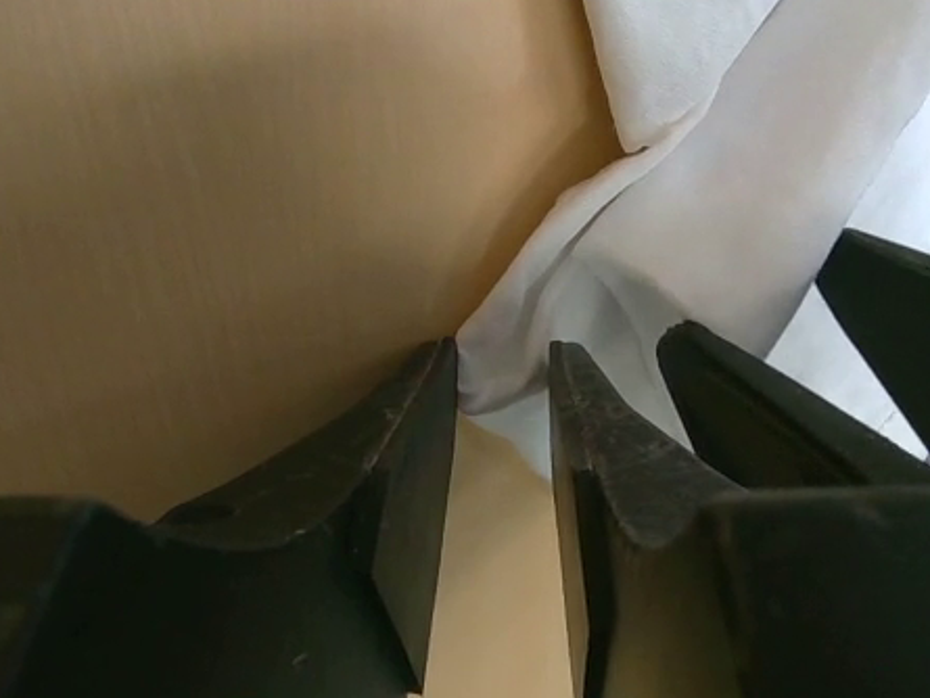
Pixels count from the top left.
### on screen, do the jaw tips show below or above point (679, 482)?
In the image, the jaw tips are above point (679, 482).

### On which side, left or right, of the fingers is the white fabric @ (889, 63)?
Confirmed: right.

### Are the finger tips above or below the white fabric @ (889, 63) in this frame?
The finger tips appear below the white fabric @ (889, 63) in the frame.

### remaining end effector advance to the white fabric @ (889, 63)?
Estimated 3.7 centimetres.

